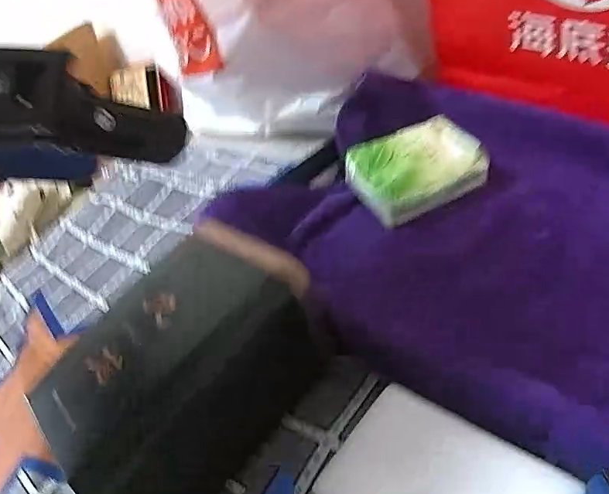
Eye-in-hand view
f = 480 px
Operator: Work out which of the surface at (484, 5) and the surface at (414, 417) is closer to the camera.
Robot: The surface at (414, 417)
Operator: So how far away from us is the surface at (426, 238) in this picture (m)?
Robot: 0.259 m
Operator: The surface at (106, 330) or the surface at (90, 402): which one is farther away from the camera?
Robot: The surface at (106, 330)
Operator: From the camera, how far is the surface at (217, 298) (m)?
Robot: 0.183 m
Operator: 0.2 m — is the surface at (443, 25) closer than that to the camera? Write 1 for yes and 0 for no.
Robot: 0
Operator: The surface at (414, 417) from the surface at (443, 25), distance (m)?
Robot: 0.281 m
Operator: Calculate the distance from the surface at (90, 402) to the surface at (106, 330). I need it in m.
Robot: 0.036 m
